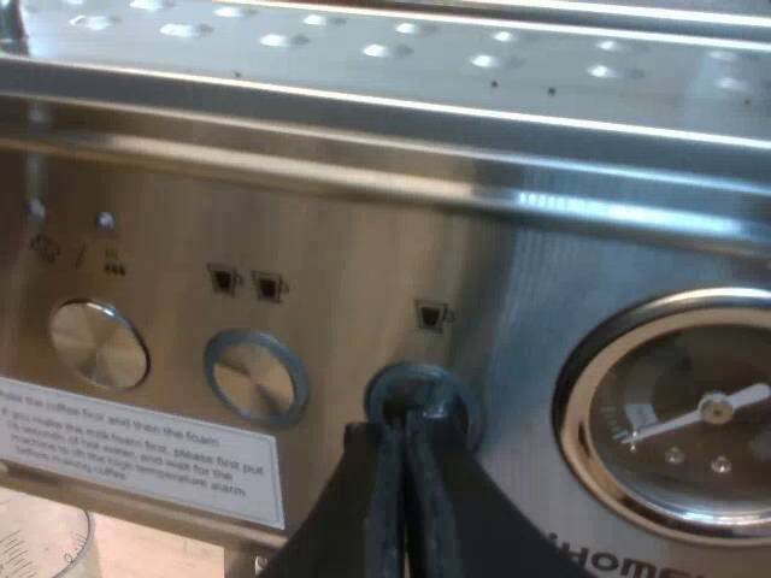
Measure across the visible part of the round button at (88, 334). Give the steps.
Physical size ≈ 1.9 cm
Edge pixels: (59, 310), (141, 378)
Apparent size = √((141 − 59)² + (378 − 310)²) = 107 px
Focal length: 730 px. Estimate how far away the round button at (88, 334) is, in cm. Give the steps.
Depth = focal length × physical size ÷ apparent size = 730 × 1.9 ÷ 107 = 13.0 cm
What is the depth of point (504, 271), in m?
0.105
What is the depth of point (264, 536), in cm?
15.0
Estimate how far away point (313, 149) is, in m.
0.102
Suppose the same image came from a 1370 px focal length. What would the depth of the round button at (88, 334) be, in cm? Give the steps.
Depth = focal length × physical size ÷ apparent size = 1370 × 1.9 ÷ 107 = 24.3 cm
